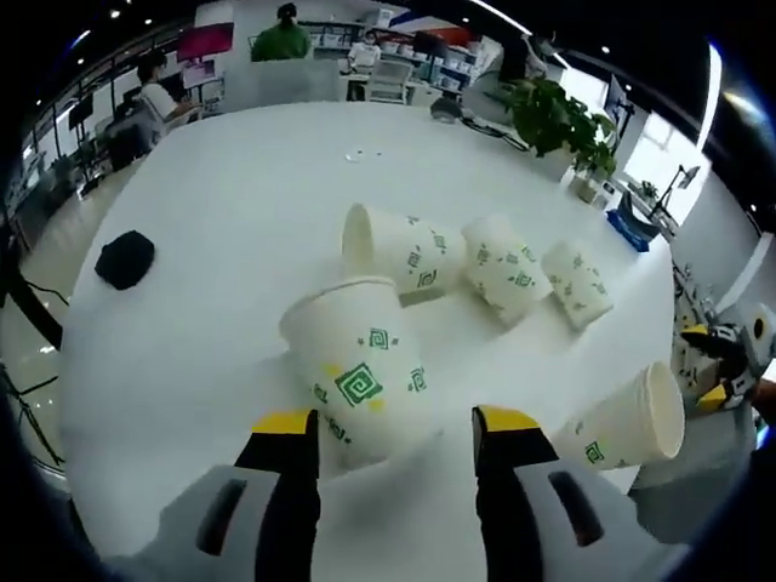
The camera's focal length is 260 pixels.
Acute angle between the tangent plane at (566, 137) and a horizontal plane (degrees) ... 62 deg
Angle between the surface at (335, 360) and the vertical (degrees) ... 57 deg
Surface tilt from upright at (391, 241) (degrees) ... 56 deg
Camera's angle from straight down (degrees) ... 40 deg
